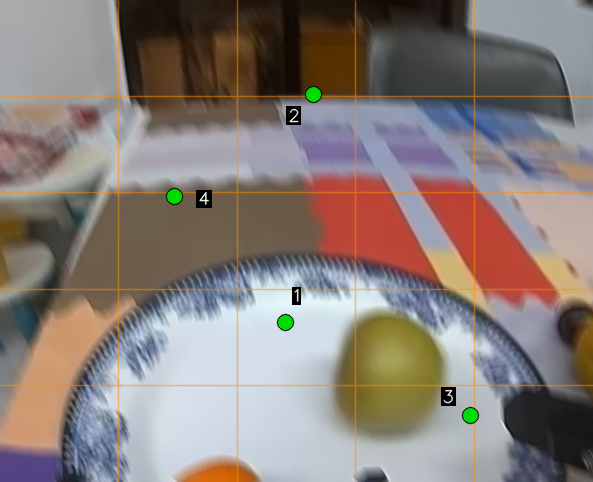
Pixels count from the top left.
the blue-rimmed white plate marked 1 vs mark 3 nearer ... mark 3
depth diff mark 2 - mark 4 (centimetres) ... 85.9
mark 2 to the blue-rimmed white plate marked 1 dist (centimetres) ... 108.3
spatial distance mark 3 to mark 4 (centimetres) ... 27.9
